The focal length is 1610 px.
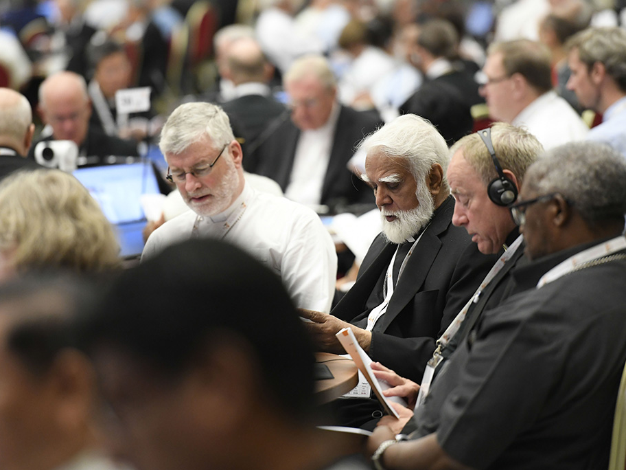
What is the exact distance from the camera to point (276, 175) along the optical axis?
1191 cm

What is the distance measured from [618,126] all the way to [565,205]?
15.8 feet

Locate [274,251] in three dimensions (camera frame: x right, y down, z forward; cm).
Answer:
(-15, 7, 657)

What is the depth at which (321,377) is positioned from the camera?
500cm

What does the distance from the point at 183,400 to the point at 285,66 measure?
18428mm

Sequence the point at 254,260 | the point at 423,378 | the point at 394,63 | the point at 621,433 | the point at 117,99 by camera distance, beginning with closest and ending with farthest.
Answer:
the point at 254,260 → the point at 621,433 → the point at 423,378 → the point at 117,99 → the point at 394,63

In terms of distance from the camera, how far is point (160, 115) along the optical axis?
1907cm

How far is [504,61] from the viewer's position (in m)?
10.1

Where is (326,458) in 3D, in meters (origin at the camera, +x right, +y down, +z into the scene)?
(0.02, 0.28, 2.04)

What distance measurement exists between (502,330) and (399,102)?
11949mm

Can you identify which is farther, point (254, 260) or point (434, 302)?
point (434, 302)

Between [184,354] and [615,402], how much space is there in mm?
2366

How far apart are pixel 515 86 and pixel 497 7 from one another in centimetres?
1193

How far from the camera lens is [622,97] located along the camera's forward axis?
30.3 feet

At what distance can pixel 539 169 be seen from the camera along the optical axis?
4.30m

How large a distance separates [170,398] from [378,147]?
4.30m

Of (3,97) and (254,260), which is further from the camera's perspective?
(3,97)

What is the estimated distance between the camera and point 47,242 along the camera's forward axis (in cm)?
409

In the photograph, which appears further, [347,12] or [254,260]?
[347,12]

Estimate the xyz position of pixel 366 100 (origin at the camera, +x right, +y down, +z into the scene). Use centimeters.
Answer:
(51, -128, 1539)

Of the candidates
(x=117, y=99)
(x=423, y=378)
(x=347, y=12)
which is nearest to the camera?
(x=423, y=378)

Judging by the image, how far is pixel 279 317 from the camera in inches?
75.0

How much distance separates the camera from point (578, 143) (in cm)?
434
